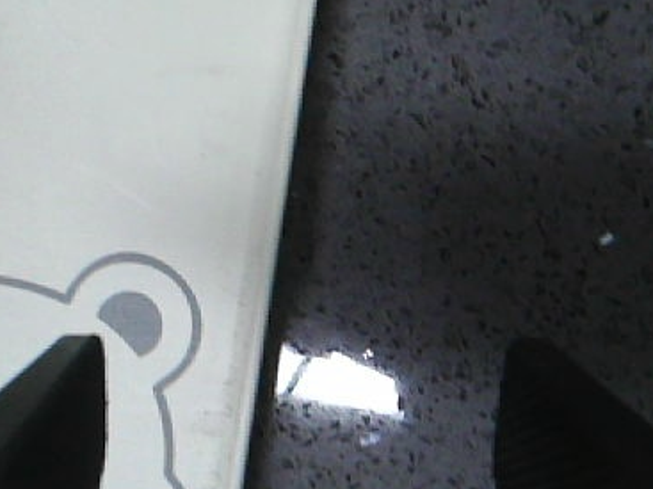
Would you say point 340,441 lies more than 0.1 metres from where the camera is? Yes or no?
Yes.

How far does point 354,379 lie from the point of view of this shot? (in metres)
About 0.215 metres.

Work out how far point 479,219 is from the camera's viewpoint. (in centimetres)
I'd say 20.6 centimetres.

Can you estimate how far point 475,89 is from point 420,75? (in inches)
It comes to 0.5 inches.

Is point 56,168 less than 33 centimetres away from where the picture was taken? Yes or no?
Yes.

